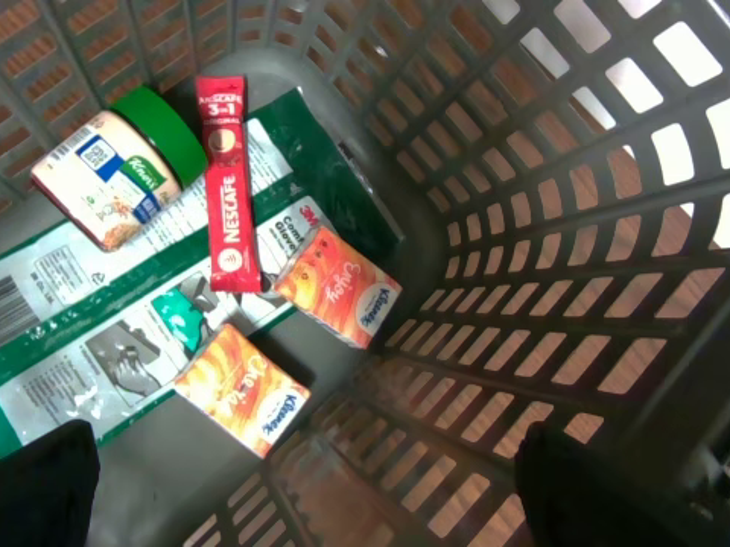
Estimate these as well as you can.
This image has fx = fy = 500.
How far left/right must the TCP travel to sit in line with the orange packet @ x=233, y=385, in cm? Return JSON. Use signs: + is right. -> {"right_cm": -4.3}
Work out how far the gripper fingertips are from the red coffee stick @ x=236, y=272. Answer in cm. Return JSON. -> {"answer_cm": 23.8}
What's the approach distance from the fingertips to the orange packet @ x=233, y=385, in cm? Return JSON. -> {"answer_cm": 17.3}
